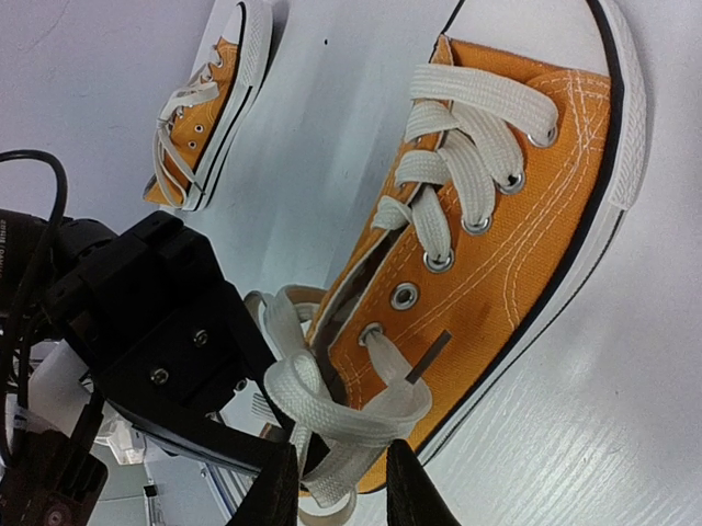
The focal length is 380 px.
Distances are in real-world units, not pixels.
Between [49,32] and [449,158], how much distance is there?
2.262 feet

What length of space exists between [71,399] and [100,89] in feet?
1.976

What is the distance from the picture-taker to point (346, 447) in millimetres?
99

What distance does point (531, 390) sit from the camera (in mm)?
130

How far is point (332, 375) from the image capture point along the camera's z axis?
0.121m

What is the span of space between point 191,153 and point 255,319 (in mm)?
278

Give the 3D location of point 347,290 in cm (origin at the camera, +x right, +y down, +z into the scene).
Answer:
(0.1, 0.8, 11.3)

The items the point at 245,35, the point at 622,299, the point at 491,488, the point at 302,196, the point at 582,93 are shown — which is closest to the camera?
the point at 582,93

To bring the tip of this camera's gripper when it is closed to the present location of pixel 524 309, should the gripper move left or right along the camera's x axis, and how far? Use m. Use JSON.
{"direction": "right", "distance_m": 0.054}

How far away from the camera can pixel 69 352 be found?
12.3 cm

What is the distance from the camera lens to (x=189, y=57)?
1.853ft

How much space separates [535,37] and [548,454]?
0.483ft

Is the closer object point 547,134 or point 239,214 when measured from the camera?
point 547,134

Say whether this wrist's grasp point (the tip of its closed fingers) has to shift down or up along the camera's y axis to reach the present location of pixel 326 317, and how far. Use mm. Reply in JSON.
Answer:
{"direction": "up", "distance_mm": 35}

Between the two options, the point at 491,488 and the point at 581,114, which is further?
the point at 491,488

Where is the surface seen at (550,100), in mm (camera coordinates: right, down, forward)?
(55, -43, 84)

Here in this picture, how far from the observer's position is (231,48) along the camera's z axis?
0.293m

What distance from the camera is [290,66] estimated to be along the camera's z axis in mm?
288

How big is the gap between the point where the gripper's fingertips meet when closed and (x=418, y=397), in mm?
26

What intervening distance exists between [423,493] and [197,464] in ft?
1.511

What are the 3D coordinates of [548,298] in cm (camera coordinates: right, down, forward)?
(6.3, 1.1, 10.4)

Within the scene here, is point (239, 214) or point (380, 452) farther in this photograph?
point (239, 214)

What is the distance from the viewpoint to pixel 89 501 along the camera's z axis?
4.24 inches

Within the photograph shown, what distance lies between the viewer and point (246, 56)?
29.6 cm

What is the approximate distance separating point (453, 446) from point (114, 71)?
27.42 inches

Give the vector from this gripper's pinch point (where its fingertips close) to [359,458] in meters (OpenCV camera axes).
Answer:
(0.002, 0.004, 0.004)

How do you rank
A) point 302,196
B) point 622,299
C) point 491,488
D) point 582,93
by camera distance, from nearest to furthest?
point 582,93 → point 622,299 → point 491,488 → point 302,196
